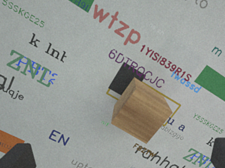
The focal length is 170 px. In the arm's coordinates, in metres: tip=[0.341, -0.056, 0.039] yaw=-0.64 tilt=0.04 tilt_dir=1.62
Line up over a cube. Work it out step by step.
Cube: pixel (140, 111)
Spot straight below the gripper: (125, 112)
Offset right in the image: about 0.012 m
Offset up in the image: about 0.002 m
Image right, in the arm's axes = (cos(yaw), sin(yaw)) = (cos(-0.64), sin(-0.64)) = (0.802, -0.597)
Image up, in the arm's axes = (-sin(yaw), cos(yaw)) = (0.597, 0.802)
Move = offset right * image right + offset up * image up = 0.012 * (0.802, -0.597) + 0.002 * (0.597, 0.802) = (0.011, -0.006) m
Goal = tip + move = (0.341, -0.056) + (0.011, -0.006) = (0.352, -0.062) m
Length of the move = sqrt(0.011^2 + (-0.006)^2) = 0.013 m
Lined up already (within 0.02 m)? 0.013 < 0.02, so yes
